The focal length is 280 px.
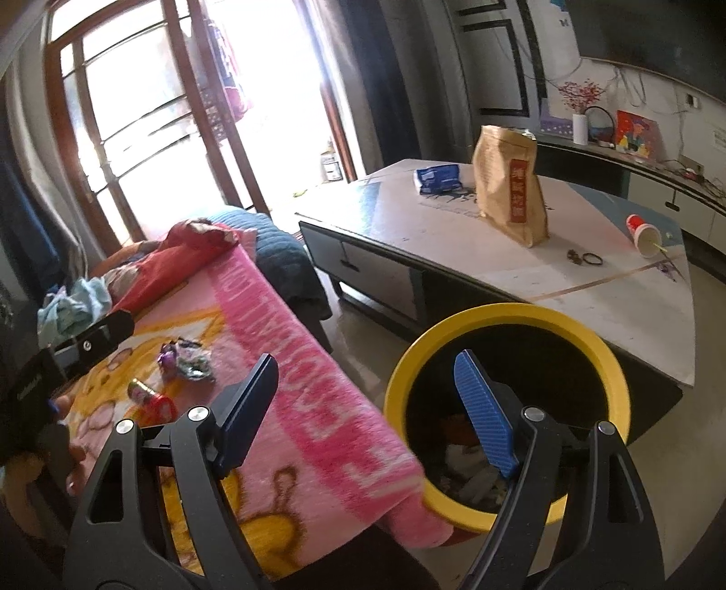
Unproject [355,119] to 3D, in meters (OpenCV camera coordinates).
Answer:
(-0.050, -1.063, 1.524)

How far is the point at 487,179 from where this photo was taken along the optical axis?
564mm

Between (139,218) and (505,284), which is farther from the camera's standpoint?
(139,218)

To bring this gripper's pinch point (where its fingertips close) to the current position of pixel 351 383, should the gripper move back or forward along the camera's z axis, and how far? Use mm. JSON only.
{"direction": "forward", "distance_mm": 124}

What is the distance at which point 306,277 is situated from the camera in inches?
30.47

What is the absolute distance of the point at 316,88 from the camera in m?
1.60

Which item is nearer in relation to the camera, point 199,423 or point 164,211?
point 199,423

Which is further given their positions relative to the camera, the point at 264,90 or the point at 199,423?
the point at 264,90

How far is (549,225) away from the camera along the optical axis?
583 mm

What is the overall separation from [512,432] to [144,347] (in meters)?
0.51

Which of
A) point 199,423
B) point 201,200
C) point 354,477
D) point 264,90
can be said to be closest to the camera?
point 199,423

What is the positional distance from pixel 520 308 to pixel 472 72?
212.3 cm

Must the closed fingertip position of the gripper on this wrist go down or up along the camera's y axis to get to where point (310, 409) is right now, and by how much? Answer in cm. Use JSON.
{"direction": "down", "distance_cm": 6.9}

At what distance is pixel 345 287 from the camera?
4.019 feet

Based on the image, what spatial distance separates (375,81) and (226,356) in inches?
71.59

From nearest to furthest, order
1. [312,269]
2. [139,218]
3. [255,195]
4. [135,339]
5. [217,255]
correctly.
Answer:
[135,339] → [217,255] → [312,269] → [139,218] → [255,195]

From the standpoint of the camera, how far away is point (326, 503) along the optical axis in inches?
6.17

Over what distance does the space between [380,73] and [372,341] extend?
1645mm

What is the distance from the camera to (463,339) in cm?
33.4

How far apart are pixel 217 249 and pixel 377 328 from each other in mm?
686

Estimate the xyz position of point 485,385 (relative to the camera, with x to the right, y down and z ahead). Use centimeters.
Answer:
(4.4, 3.4, 8.8)

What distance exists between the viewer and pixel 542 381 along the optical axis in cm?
32.2

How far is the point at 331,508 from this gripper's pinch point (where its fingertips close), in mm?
124

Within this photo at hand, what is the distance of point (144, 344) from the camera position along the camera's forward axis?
368 millimetres

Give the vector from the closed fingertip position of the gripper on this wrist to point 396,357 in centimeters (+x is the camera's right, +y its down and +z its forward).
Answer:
(11.4, 19.9, 81.3)

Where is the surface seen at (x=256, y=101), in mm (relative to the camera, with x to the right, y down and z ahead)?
(-883, -1554, 1823)

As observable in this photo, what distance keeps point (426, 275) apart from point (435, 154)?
173.7cm
